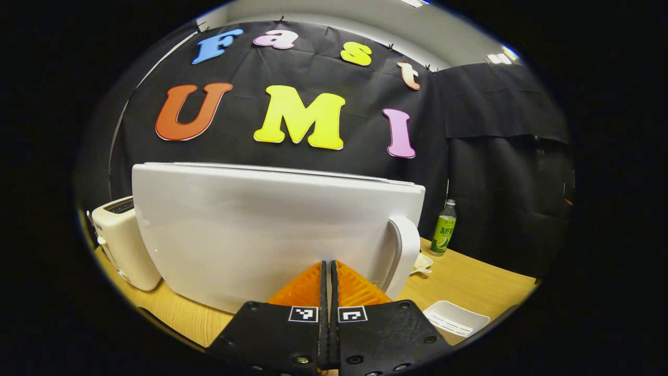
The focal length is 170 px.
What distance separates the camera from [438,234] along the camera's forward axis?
1.394ft

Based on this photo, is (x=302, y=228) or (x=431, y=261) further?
(x=431, y=261)

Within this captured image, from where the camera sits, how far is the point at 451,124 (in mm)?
763

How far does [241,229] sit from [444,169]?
99.3 cm

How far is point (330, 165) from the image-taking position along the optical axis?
2.012 ft

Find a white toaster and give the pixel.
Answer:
[122,243]

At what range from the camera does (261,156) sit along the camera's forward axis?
52.6 cm

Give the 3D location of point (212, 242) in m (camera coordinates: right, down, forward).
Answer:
(-0.102, 0.050, 0.109)

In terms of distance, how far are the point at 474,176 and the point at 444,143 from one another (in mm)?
280

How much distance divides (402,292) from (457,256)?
0.32 metres

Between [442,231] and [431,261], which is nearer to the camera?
[431,261]

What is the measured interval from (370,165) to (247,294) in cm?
62.6

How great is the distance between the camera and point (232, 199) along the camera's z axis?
111mm

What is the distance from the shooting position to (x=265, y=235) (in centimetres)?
12.2

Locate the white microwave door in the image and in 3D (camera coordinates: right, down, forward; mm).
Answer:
[271,230], at (-48, 35, 123)

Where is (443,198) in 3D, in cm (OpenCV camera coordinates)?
(62.4, 4.7, 78.1)

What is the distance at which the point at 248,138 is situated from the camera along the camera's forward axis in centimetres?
49.9

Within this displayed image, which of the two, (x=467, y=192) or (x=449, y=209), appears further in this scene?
(x=467, y=192)

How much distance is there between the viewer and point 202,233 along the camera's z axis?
0.11 metres
